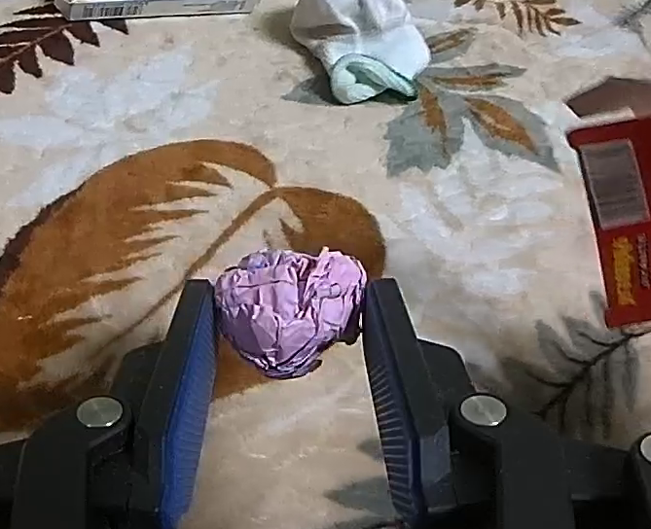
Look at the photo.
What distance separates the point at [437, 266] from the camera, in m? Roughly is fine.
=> 0.24 meters
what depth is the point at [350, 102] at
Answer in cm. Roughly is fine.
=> 30 centimeters
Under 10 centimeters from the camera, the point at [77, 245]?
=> no
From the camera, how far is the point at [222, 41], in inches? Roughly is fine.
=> 12 inches
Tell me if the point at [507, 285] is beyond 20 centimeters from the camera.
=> yes
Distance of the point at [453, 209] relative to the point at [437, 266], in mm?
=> 40 millimeters
